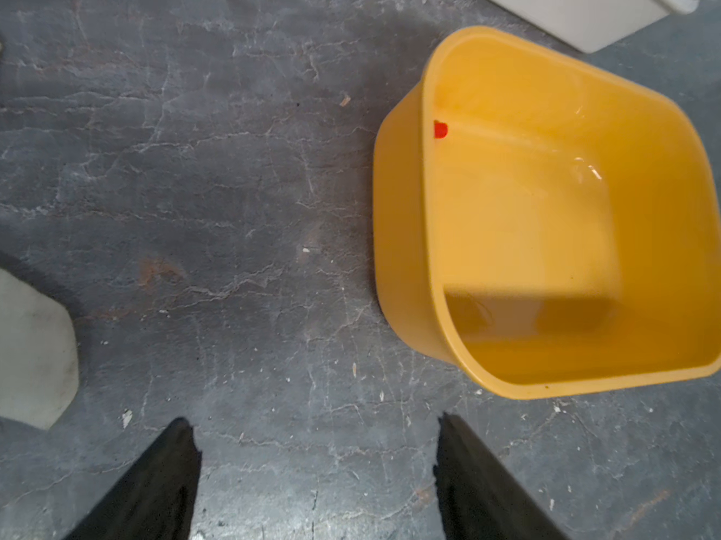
width across the yellow box: 16.4 centimeters.
